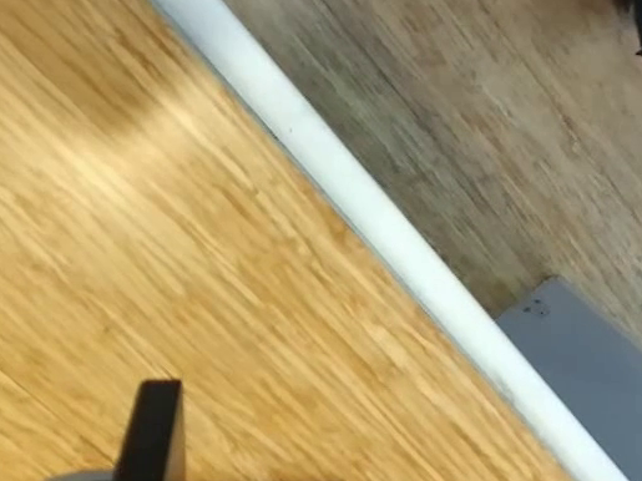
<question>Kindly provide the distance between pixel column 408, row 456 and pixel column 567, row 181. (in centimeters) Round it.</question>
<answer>86 centimeters.</answer>
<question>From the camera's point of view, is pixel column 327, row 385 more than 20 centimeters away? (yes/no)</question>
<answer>Yes.</answer>
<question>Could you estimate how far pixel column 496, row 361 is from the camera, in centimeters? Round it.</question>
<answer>40 centimeters.</answer>
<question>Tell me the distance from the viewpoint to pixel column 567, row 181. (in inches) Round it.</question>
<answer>47 inches.</answer>
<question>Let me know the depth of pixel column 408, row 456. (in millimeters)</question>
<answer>398 millimeters.</answer>
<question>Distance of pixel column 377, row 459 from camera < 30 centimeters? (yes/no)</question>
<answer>No.</answer>
